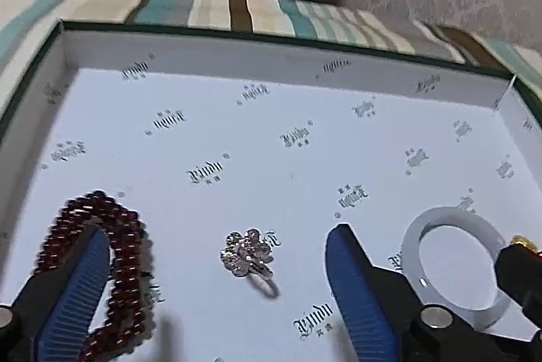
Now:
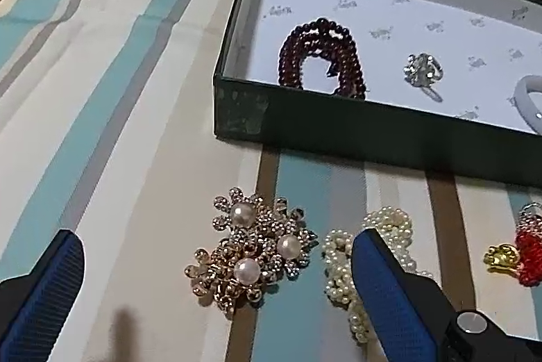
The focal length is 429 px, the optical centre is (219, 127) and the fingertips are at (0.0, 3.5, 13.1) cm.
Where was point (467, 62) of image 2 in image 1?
[336, 199]
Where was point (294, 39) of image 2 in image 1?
[63, 221]
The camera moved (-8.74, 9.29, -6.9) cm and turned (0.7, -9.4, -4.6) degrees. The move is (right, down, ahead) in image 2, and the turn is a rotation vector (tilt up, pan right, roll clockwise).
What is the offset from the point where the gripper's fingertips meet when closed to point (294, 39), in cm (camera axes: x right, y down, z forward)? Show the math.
Same point in image 1: (63, 221)
Lens distortion: noticeable, but triangulation still works here
Corrected for the turn = (63, 221) rotated by (-0.7, 9.4, 4.6) degrees = (132, 213)
Parallax in y = 213 - 39 = 174 px
Pixels from centre = 213 - 127 = 86 px
Depth = (focal length × move down - pixels from centre × move ahead) / parallax = (429 × 9.29 - 86 × (-6.9)) / 174 = (3985.41 - (-593.4)) / 174 = 4578.81 / 174 = 26.3 cm
Right of the camera = (x - centre x) × depth / focal length = (294 - 219) × 26.3 / 429 = 4.6 cm
Down from the camera = (y - centre y) × depth / focal length = (39 - 127) × 26.3 / 429 = -5.4 cm
From the fingertips = (right, down, depth) - fingertips = (4.6, -5.4, 26.3) - (0.0, 3.5, 13.1) = (4.6, -8.9, 13.2) cm
Between the fingers? no
